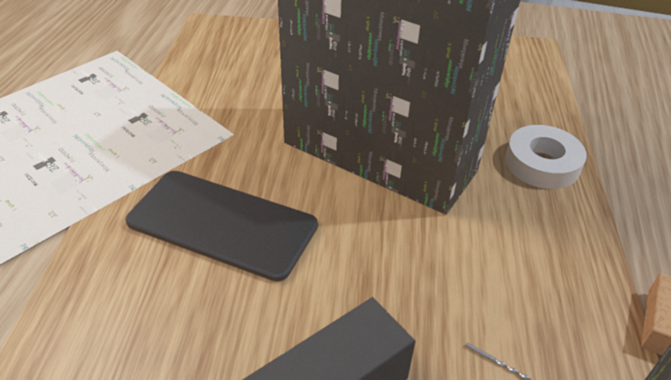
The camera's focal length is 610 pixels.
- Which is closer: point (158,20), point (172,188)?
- Point (172,188)
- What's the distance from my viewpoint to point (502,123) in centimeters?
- 61.0 centimeters
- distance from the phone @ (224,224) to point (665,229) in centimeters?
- 36.9 centimeters
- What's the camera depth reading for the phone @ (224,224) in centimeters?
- 49.2 centimeters
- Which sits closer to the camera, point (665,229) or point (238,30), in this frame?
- Point (665,229)
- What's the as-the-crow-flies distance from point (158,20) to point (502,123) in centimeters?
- 43.3 centimeters
